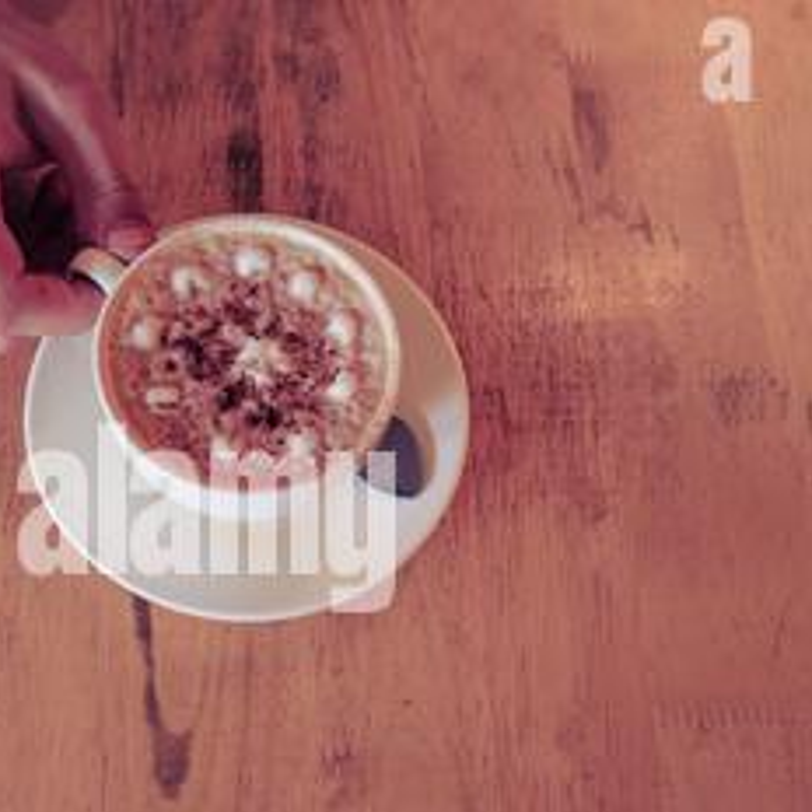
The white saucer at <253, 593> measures 15.3 centimeters across.
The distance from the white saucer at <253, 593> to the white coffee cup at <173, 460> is 5.6 centimeters.
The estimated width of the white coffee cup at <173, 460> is 9.9 centimeters.
